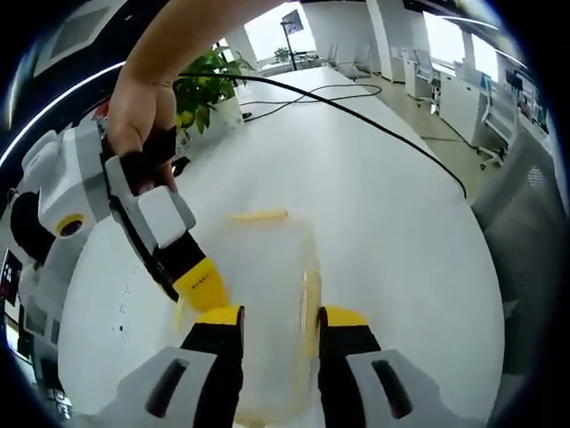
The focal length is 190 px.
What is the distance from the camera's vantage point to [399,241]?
19.4 centimetres

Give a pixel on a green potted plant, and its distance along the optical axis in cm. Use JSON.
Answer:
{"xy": [207, 89], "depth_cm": 38.7}

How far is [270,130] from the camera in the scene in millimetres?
462

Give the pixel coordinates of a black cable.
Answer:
[372,122]

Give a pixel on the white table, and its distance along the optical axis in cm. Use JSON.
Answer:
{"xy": [383, 205], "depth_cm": 23.0}

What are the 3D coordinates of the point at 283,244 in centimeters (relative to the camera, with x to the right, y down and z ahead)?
(0.2, 2.9, 23.6)

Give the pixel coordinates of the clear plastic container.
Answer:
(263,303)

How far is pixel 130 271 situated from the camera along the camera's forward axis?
0.28 meters

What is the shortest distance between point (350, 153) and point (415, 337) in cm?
30.7

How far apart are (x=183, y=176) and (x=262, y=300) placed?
1.296 feet

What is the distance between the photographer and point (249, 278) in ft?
0.72

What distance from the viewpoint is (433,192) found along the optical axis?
0.22m

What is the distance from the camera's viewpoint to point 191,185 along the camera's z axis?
1.292 feet

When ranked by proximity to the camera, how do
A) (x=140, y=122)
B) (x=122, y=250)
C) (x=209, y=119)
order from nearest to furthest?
(x=140, y=122), (x=122, y=250), (x=209, y=119)

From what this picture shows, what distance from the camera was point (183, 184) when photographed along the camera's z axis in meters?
0.42

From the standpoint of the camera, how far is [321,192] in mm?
275

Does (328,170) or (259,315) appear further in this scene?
(328,170)

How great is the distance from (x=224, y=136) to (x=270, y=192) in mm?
346

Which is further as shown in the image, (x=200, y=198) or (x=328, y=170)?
(x=200, y=198)

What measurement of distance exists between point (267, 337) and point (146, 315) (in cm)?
20.8

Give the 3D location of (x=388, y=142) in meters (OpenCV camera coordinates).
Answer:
(0.218, -0.161, 0.314)
